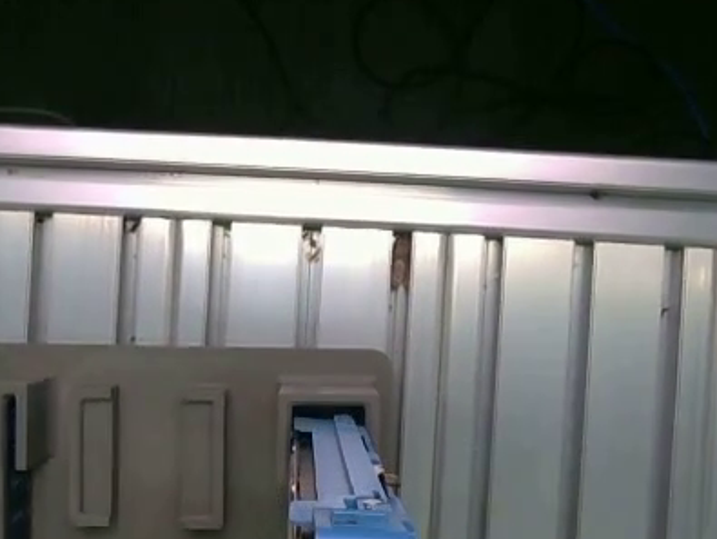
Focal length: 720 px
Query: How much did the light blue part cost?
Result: The photo can't tell me what the light blue part cost.
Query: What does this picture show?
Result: It shows a ribbed, silvery metal surface with a grey-beige panel and a light blue part in front of it, and a dark area with cables at the top.
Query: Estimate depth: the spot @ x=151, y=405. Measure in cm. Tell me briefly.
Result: 29.9 cm.
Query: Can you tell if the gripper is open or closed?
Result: No clear pair of gripper jaws is in view, so I can't tell whether it is open or closed.
